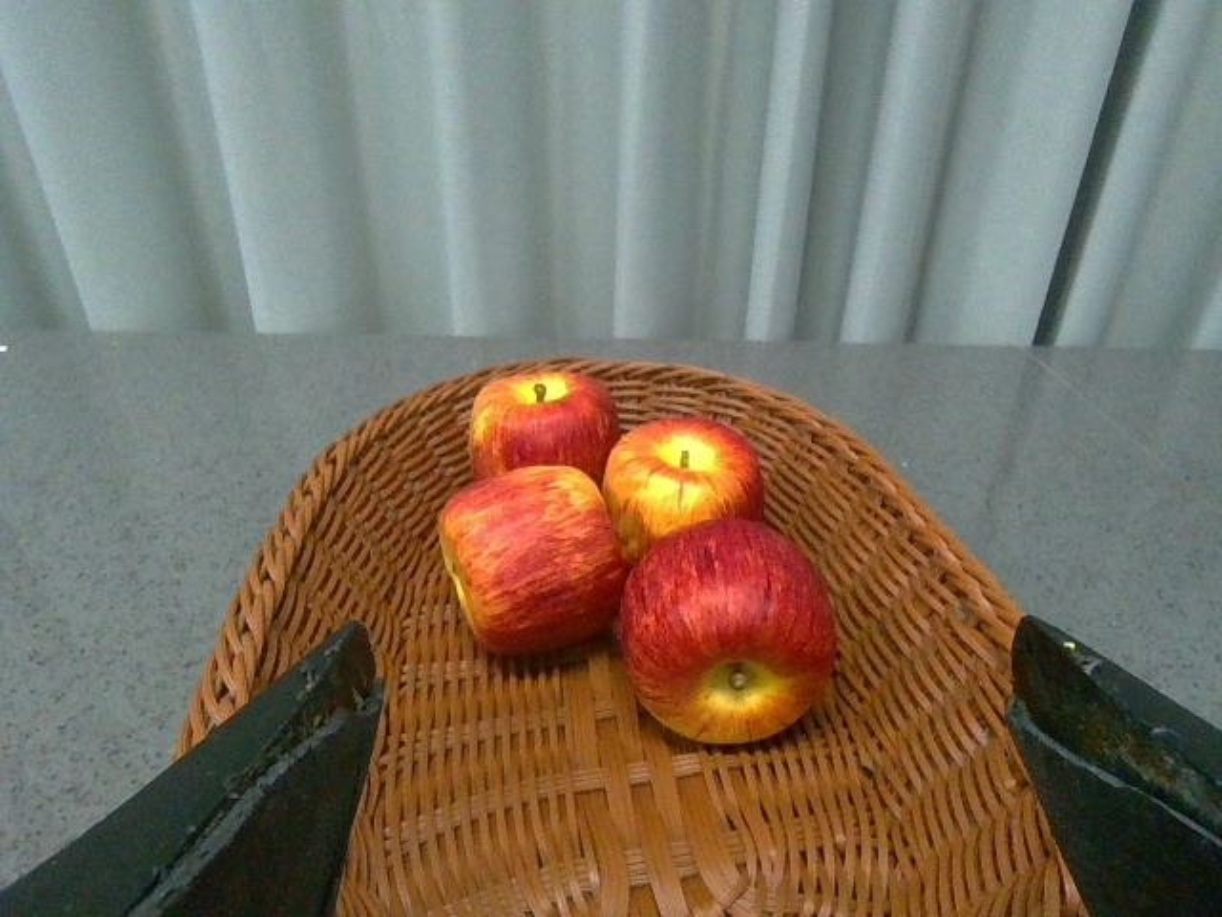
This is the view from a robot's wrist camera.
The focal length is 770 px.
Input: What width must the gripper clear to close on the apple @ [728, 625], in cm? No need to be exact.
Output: around 7 cm
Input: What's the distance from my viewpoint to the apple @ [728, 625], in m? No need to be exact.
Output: around 0.22 m
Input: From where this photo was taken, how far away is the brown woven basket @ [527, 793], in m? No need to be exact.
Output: around 0.24 m
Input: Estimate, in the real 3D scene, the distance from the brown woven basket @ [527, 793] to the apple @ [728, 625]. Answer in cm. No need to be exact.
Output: around 9 cm
